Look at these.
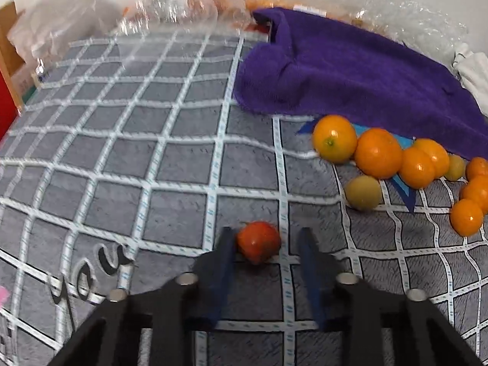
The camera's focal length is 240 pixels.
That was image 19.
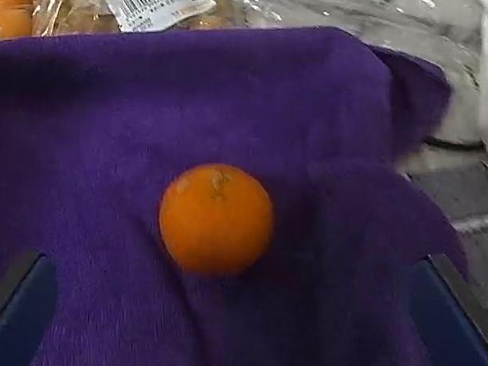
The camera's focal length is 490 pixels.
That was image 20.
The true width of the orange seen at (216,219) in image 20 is 4.1 centimeters.
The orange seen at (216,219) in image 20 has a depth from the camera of 16.4 centimeters.
